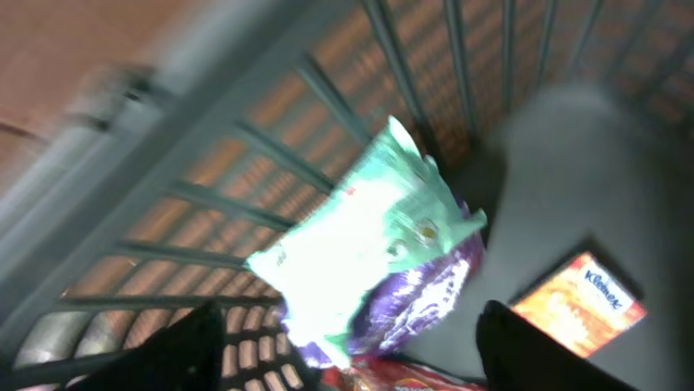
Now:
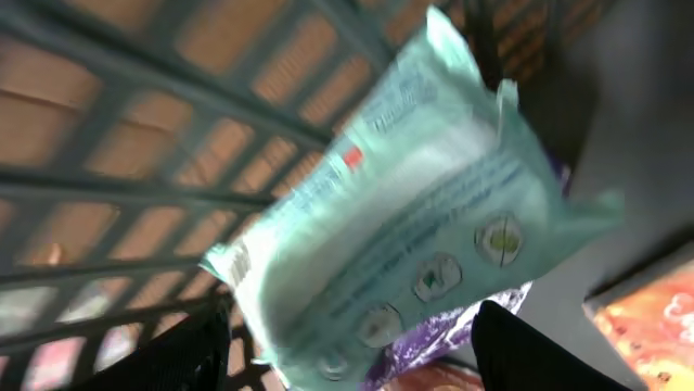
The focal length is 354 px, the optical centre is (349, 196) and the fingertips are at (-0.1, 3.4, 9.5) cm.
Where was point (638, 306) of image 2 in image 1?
[532, 303]
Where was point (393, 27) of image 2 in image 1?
[372, 125]
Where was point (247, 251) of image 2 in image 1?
[283, 247]
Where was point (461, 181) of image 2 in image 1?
[405, 204]
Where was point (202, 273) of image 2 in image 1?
[239, 276]
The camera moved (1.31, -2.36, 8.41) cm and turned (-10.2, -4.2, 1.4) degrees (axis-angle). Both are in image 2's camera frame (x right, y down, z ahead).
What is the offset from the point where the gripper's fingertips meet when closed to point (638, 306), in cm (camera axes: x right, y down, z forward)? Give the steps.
Same point in image 1: (532, 303)
Lens distortion: small
With the camera's turn undone = (532, 303) rotated by (10.2, 4.2, -1.4) degrees = (561, 235)
Disparity in x = 561 - 638 = -77 px
Pixels from centre = 561 - 349 = 212 px
Depth = (focal length * move right - pixels from centre * move ahead) / disparity = (354 * 1.31 - 212 * 8.41) / (-77) = (463.74 - 1782.92) / (-77) = -1319.18 / (-77) = 17.1 cm
Right of the camera ≈ 14.2 cm
Down from the camera ≈ 5.4 cm
From the fingertips = (right, down, depth) - fingertips = (14.2, 5.4, 17.1) - (-0.1, 3.4, 9.5) = (14.3, 2.0, 7.6) cm
Between the fingers? no
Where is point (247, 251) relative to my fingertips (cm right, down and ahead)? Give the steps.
Same point in image 1: (283, 247)
Lens distortion: small
With the camera's turn undone = (283, 247) rotated by (10.2, 4.2, -1.4) degrees = (311, 185)
Disparity in y = 185 - 251 = -66 px
Pixels from centre = 185 - 196 = -11 px
Depth = (focal length * move down - pixels from centre * move ahead) / disparity = (354 * (-2.36) - (-11) * 8.41) / (-66) = (-835.44 - (-92.51)) / (-66) = -742.93 / (-66) = 11.3 cm
Right of the camera = (x - centre x) * depth / focal length = (247 - 349) * 11.3 / 354 = -3.3 cm
Down from the camera = (y - centre y) * depth / focal length = (251 - 196) * 11.3 / 354 = 1.8 cm
From the fingertips = (right, down, depth) - fingertips = (-3.3, 1.8, 11.3) - (-0.1, 3.4, 9.5) = (-3.2, -1.6, 1.8) cm
Between the fingers? no
